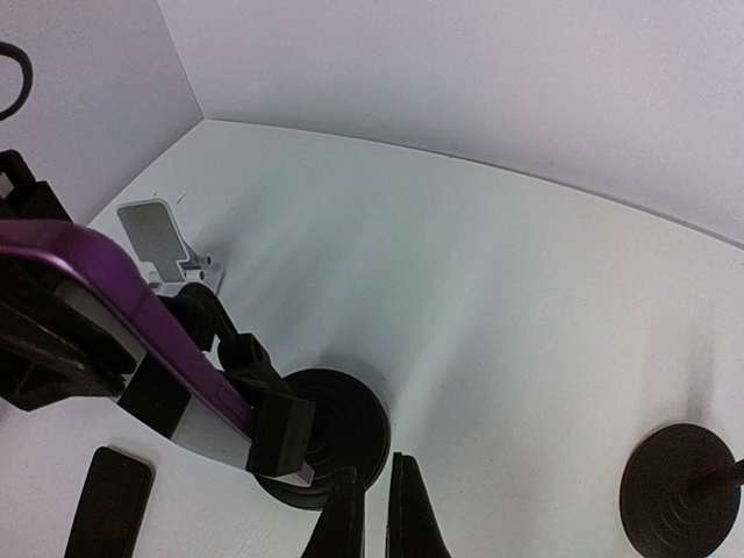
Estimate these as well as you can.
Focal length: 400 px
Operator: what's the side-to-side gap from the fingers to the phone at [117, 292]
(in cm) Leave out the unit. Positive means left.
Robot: 3.8
